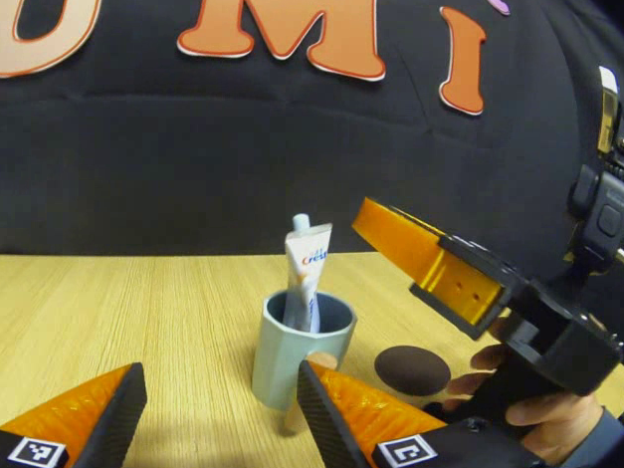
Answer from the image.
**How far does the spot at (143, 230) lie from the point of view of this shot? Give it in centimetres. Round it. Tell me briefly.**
The estimated depth of the spot at (143, 230) from the camera is 37 centimetres.

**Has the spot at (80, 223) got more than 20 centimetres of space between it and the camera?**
yes

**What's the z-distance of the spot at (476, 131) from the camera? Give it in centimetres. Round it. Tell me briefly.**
From the viewpoint of this photo, the spot at (476, 131) is 53 centimetres away.

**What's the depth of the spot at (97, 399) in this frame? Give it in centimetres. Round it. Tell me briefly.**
The z-distance from the camera to the spot at (97, 399) is 8 centimetres.

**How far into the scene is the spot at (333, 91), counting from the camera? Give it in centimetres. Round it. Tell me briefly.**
The camera is separated from the spot at (333, 91) by 40 centimetres.

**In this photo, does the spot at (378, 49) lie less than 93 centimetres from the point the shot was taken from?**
yes

